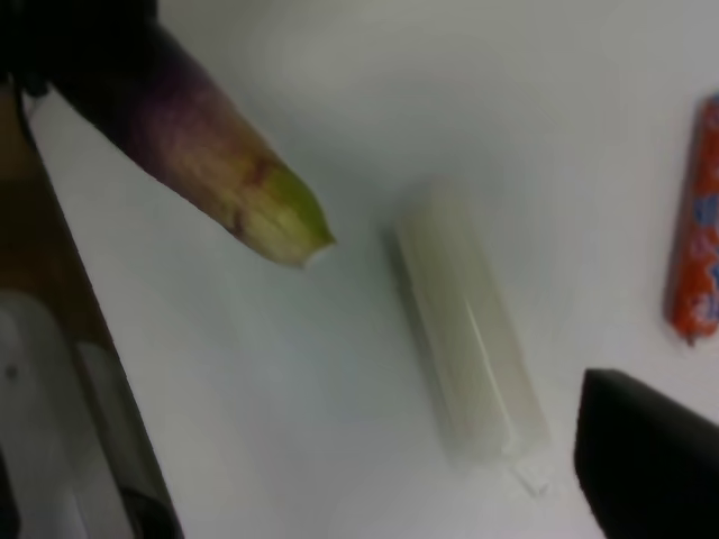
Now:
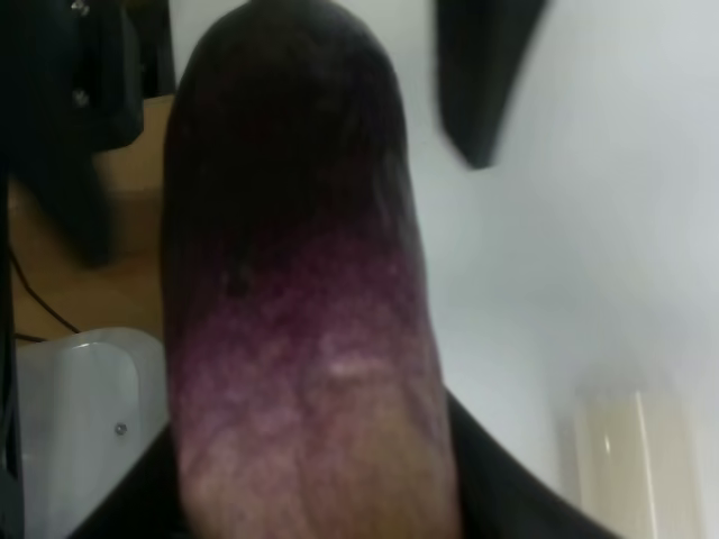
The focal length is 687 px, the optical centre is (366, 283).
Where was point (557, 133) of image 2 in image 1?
[370, 31]
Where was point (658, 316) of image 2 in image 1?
[470, 151]
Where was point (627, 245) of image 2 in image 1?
[439, 105]
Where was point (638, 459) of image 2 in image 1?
[474, 252]
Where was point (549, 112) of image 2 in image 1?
[361, 17]
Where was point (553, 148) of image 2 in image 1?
[370, 44]
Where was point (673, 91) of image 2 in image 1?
out of view
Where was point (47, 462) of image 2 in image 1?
out of view
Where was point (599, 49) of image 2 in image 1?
out of view
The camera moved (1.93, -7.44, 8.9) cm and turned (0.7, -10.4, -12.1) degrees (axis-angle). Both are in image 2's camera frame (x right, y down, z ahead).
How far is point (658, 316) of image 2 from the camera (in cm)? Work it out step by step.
Match in image 1: (470, 151)
Lens distortion: small
Corrected for the turn = (470, 151) rotated by (-0.7, 10.4, 12.1) degrees = (628, 193)
Disparity in y = 193 - 316 = -123 px
Pixels from centre = 193 - 283 = -90 px
Depth = (focal length * move down - pixels from centre * move ahead) / disparity = (687 * (-7.44) - (-90) * 8.9) / (-123) = (-5111.28 - (-801)) / (-123) = -4310.28 / (-123) = 35.0 cm
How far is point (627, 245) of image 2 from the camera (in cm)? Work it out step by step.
Match in image 1: (439, 105)
Lens distortion: small
Corrected for the turn = (439, 105) rotated by (-0.7, 10.4, 12.1) degrees = (605, 140)
Disparity in y = 140 - 245 = -105 px
Pixels from centre = 140 - 283 = -143 px
Depth = (focal length * move down - pixels from centre * move ahead) / disparity = (687 * (-7.44) - (-143) * 8.9) / (-105) = (-5111.28 - (-1272.7)) / (-105) = -3838.58 / (-105) = 36.6 cm
